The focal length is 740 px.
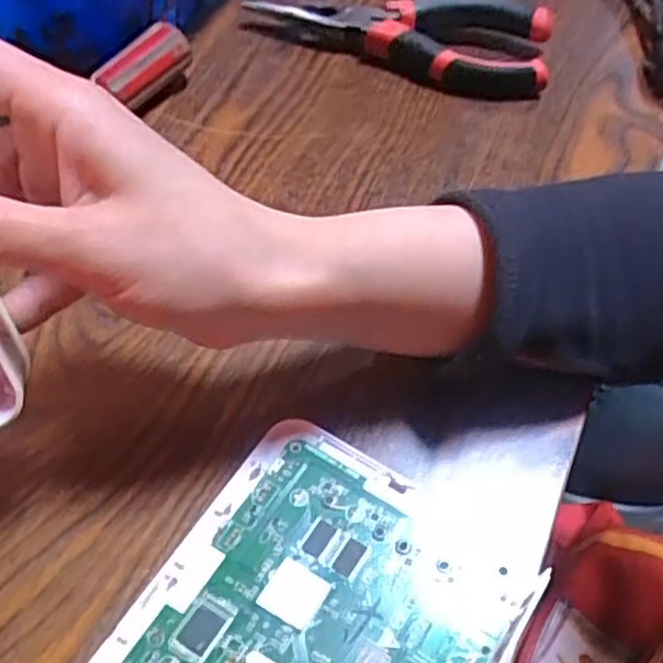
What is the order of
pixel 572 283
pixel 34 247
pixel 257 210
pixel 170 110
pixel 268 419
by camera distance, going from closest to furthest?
pixel 34 247 < pixel 257 210 < pixel 572 283 < pixel 268 419 < pixel 170 110

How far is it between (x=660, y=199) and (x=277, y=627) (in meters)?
0.219

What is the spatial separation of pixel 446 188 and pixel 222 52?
0.463ft

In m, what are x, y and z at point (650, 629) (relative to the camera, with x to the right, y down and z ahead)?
(0.197, 0.183, 0.417)

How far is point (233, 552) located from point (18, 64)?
0.163 m

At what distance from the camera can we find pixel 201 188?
0.231 meters

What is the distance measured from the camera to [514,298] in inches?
10.13

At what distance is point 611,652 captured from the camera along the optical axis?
408 mm

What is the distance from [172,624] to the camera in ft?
0.806

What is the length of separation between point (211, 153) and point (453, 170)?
121 millimetres

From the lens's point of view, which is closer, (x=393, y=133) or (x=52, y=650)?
(x=52, y=650)

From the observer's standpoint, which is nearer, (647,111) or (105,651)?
(105,651)

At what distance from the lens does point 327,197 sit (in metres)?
0.379

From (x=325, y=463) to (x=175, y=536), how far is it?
2.52 inches

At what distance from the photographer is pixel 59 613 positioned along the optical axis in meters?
0.258

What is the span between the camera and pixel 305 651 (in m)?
0.241

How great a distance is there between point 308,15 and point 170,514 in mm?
286

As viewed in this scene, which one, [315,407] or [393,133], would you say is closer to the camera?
[315,407]

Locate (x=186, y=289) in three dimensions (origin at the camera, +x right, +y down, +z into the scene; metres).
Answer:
(-0.041, -0.011, 0.222)

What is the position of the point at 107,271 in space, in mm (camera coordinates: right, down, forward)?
(-61, -15, 214)

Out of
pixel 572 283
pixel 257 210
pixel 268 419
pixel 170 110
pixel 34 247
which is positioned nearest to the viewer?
pixel 34 247

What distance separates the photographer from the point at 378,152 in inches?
15.62

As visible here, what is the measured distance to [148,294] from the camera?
219mm
